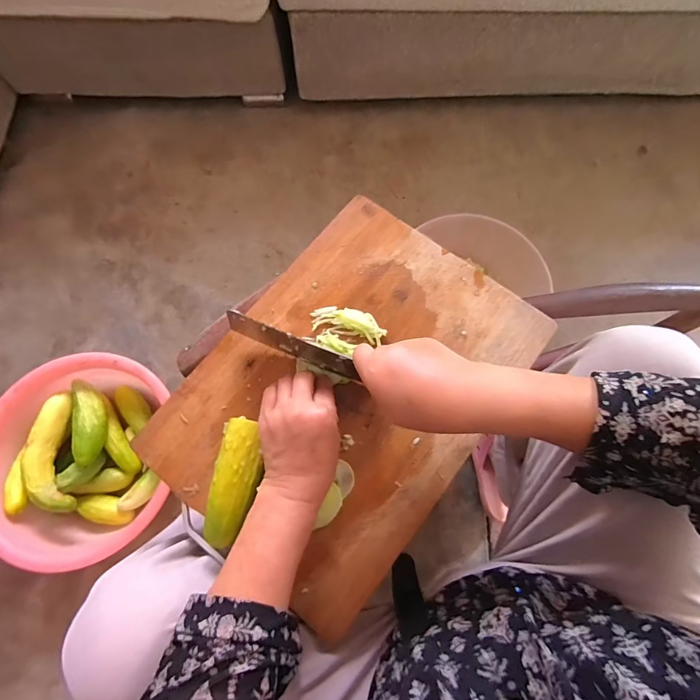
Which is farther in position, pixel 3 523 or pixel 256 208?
pixel 256 208

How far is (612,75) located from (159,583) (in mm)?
1329

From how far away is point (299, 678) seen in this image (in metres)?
0.322

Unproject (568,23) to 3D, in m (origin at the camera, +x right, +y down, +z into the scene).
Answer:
(0.465, -0.697, 0.780)

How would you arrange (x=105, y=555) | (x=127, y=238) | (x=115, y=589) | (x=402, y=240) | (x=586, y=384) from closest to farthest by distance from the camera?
(x=586, y=384) → (x=115, y=589) → (x=402, y=240) → (x=105, y=555) → (x=127, y=238)

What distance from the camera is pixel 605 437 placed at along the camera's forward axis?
24.4cm

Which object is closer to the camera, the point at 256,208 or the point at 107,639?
the point at 107,639

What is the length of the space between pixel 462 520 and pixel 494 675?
0.534m

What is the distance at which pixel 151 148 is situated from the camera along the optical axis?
97.5 cm

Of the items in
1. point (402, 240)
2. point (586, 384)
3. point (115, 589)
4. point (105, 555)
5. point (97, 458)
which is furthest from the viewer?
point (97, 458)

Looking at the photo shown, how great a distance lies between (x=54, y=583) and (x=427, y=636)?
77.1 centimetres

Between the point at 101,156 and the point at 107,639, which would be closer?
the point at 107,639

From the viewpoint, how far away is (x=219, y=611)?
0.266 meters

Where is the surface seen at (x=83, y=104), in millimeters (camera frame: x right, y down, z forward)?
(-737, -681, 1014)

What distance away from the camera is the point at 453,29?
0.793 m

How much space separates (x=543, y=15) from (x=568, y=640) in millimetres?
1063

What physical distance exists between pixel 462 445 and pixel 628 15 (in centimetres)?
101.3

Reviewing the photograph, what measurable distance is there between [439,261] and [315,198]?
0.607m

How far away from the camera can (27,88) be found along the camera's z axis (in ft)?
3.179

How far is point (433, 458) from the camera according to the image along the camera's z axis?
1.226 feet

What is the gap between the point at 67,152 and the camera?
3.225 feet

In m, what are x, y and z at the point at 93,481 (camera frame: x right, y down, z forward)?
(-0.494, 0.252, 0.704)

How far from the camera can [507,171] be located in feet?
3.136
